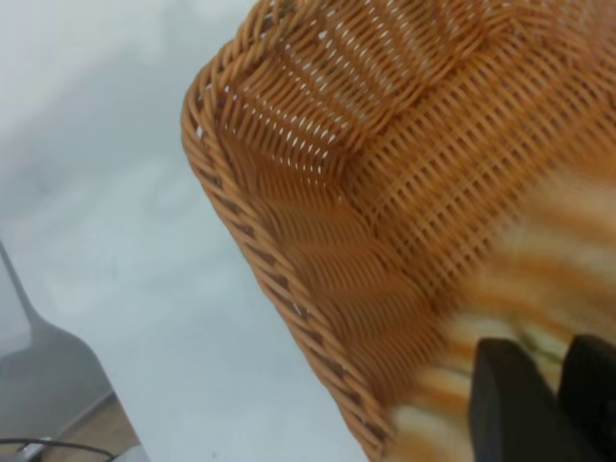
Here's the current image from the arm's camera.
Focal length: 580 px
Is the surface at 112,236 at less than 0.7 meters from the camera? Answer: yes
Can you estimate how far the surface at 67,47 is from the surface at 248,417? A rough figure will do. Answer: roughly 0.30 meters
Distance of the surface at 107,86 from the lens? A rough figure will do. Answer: roughly 0.41 meters
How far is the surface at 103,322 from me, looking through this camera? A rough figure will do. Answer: roughly 0.37 meters
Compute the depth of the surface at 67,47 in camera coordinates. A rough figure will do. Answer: roughly 0.43 meters
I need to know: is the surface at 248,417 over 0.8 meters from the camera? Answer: no
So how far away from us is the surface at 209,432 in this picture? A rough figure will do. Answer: roughly 0.32 meters
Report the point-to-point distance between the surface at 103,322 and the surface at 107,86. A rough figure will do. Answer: roughly 0.16 meters
